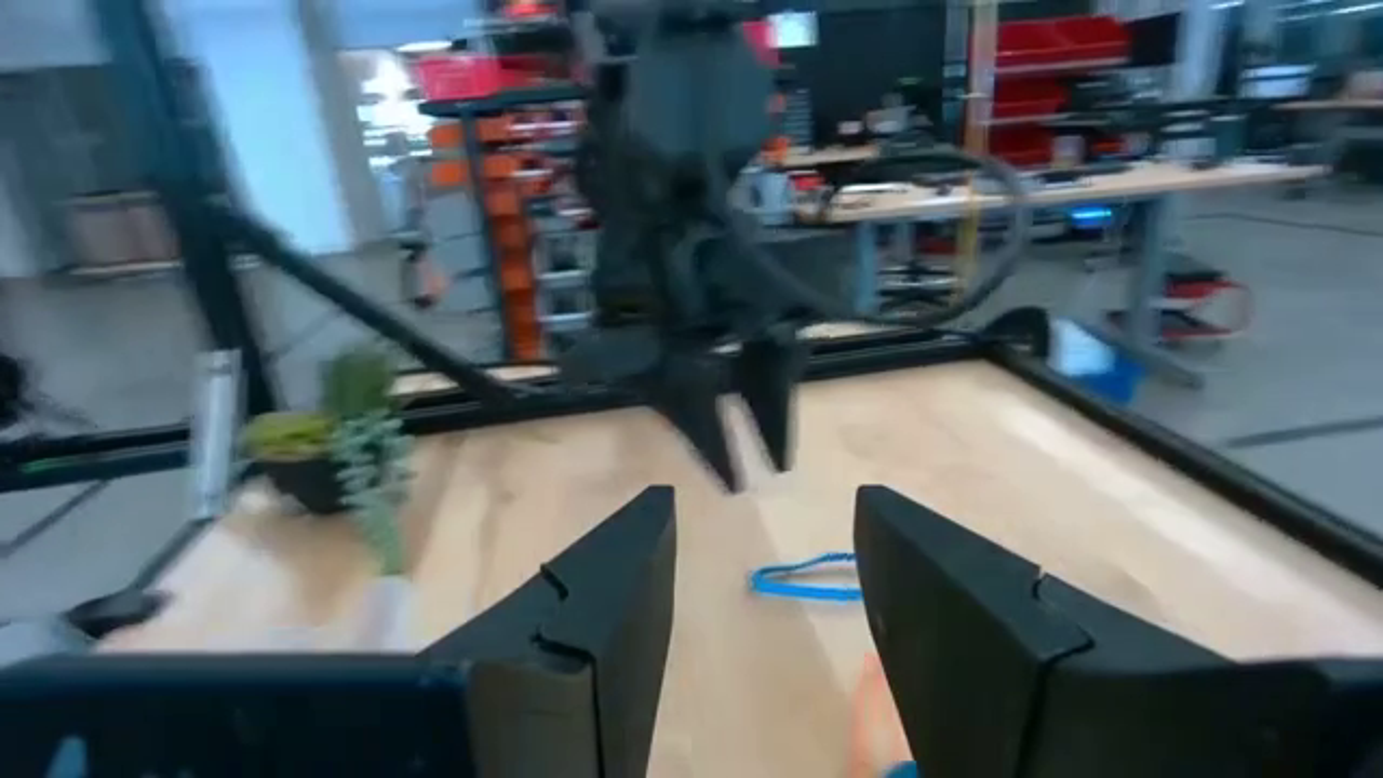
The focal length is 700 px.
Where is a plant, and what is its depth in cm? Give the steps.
Pixel: (286, 435)
Edge pixels: (245, 437), (329, 437)
Size in pixels = 329 − 245 = 84 px
Actual size ≈ 5.9 cm
Distance = focal length × actual size / size in pixels = 700 × 5.9 / 84 = 49.2 cm
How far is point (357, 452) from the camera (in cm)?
51.7
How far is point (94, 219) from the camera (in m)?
4.776
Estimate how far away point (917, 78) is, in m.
3.778
